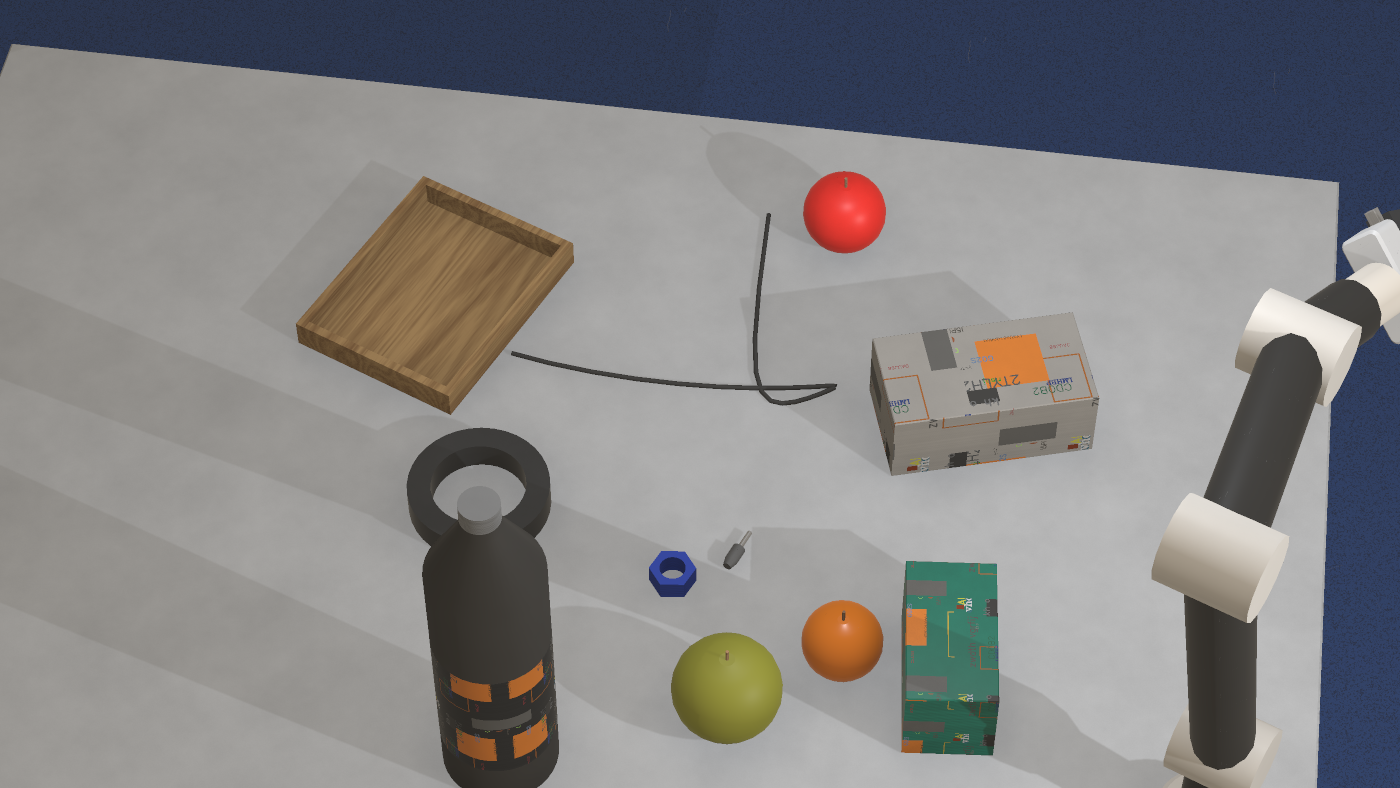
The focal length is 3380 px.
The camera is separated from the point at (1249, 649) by 219 cm.
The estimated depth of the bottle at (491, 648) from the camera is 237 cm.
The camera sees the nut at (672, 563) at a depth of 265 cm.
